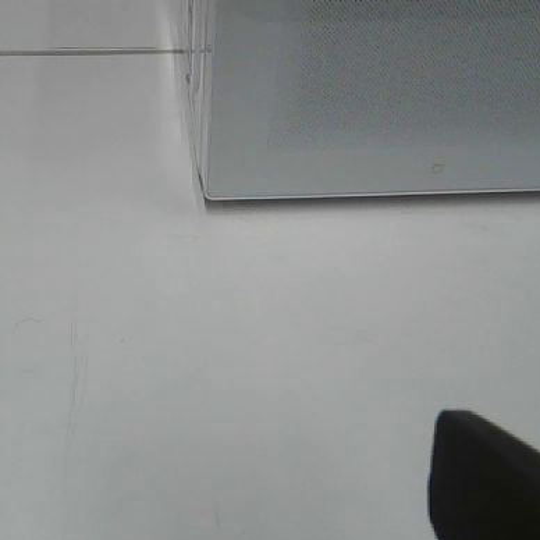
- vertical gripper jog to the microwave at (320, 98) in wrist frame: 4 centimeters up
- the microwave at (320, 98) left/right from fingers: 9 centimeters to the right
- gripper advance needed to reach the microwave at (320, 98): 38 centimeters
